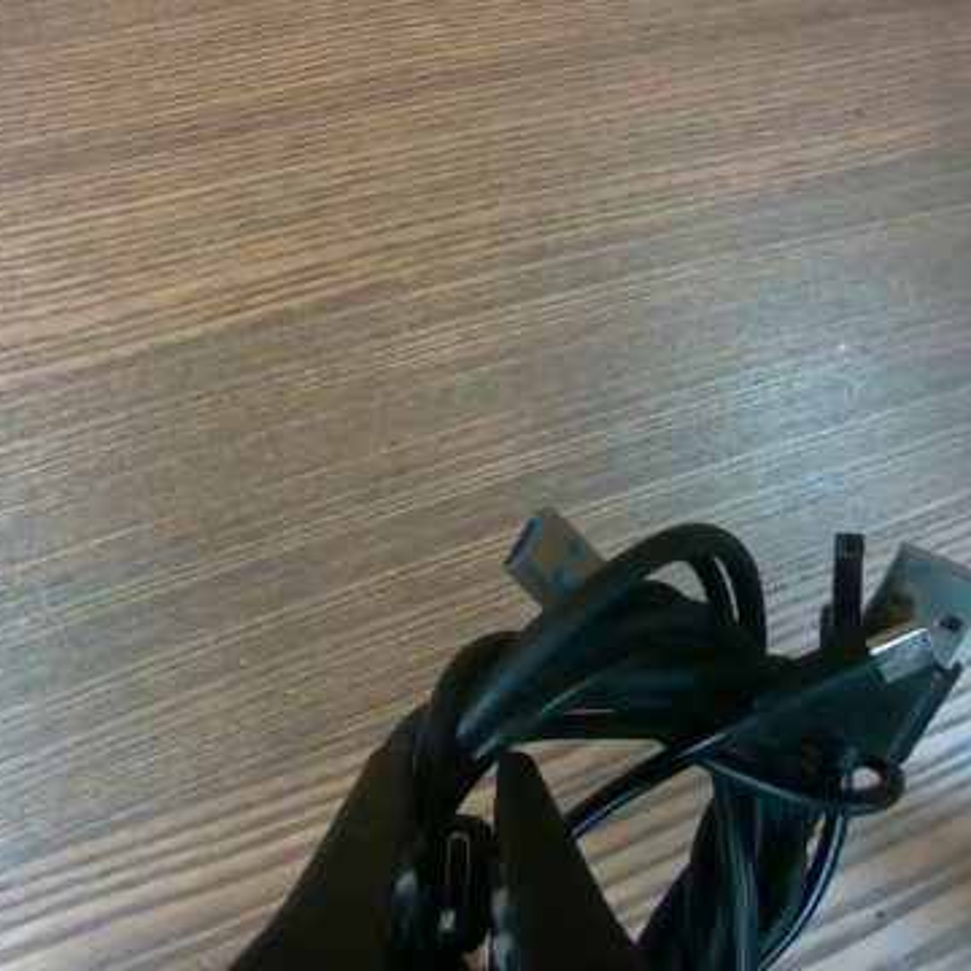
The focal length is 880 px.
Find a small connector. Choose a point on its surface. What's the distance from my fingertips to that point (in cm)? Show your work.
Where the fingertips would meet: pixel (449, 797), depth ≈ 9.5 cm
Small connector: pixel (554, 562), depth ≈ 11.9 cm
Ahead = object depth - fingertip depth = 11.9 - 9.5 = 2.4 cm
Right of the fingertips ≈ 1.4 cm
Down from the fingertips ≈ -2.4 cm
Total distance = √(ahead² + right² + down²) = √(2.4² + 1.4² + (-2.4)²) = 3.7 cm
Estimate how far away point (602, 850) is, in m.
0.263
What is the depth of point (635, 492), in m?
0.271
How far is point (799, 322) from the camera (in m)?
0.290
